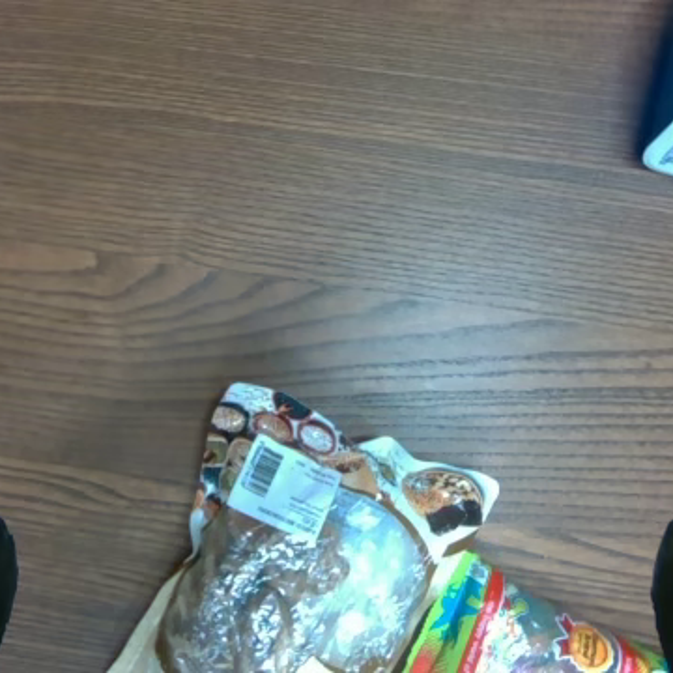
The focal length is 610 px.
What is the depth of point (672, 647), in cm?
8.4
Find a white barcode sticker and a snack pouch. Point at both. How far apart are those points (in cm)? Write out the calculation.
White barcode sticker: at (283, 492), depth ≈ 30.5 cm
Snack pouch: at (337, 522), depth ≈ 30.3 cm
Offset in the image plane ≈ 3.1 cm
Depth offset = 30.5 - 30.3 = 0.2 cm
Straight-line distance = √(offset in the image plane² + depth offset²) = √(3.1² + 0.2²) = 3.1 cm
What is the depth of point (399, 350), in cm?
34.8
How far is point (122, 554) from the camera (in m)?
0.336
